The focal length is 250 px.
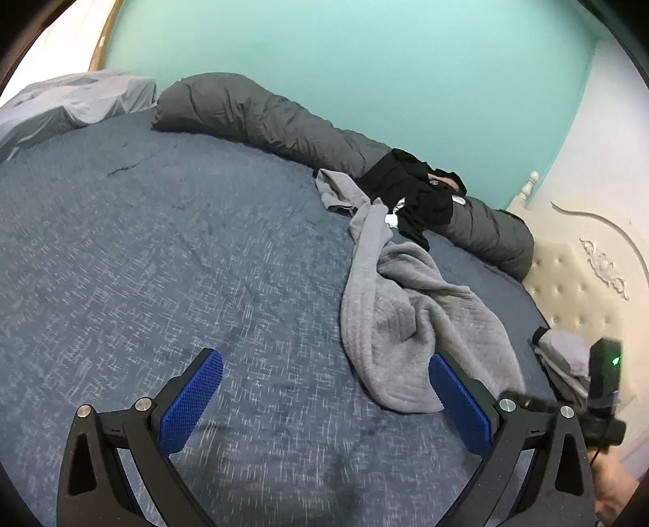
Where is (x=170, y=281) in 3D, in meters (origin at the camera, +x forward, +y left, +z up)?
(0.259, 0.185, -0.006)

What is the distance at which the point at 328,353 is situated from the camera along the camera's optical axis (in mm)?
293

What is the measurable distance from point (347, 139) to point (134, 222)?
2.543 feet

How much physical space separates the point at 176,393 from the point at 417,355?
1.111ft

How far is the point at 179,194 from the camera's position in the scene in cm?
39.6

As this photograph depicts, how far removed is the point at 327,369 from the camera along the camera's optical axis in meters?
0.275

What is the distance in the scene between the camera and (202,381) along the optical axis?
0.291 feet

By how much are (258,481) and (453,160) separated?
1384 mm

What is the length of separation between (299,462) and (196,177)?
0.549 meters

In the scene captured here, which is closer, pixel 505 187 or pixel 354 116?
pixel 354 116

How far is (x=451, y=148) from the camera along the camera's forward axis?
102.3 centimetres

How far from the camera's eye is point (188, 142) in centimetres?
59.9

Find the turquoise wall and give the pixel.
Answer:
(365, 61)

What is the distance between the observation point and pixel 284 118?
72.8cm

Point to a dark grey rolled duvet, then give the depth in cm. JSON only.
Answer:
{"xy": [264, 118], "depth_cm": 69.2}

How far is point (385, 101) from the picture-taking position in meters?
0.917

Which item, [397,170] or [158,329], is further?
[397,170]

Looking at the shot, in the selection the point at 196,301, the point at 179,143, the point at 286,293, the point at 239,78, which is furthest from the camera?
the point at 239,78

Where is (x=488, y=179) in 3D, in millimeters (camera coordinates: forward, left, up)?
(1086, -902, 537)
